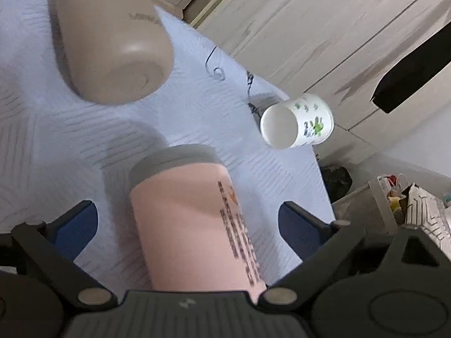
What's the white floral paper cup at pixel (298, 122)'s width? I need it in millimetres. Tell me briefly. 54 mm, roughly.
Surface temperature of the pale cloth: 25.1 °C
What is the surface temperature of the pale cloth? The surface temperature of the pale cloth is 25.1 °C.
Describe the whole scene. A black gripper with dark blue pads reaches toward a pink cup-like object with a grey end on a pale cloth. A beige cup-like object and a white cup with a green pattern are also on the cloth. Pale wooden planks and an open container of assorted items are visible beyond it.
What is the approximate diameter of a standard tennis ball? About 6.7 cm
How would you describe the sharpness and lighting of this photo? Slightly soft, with dim, even lighting
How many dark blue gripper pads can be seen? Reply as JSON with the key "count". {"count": 2}
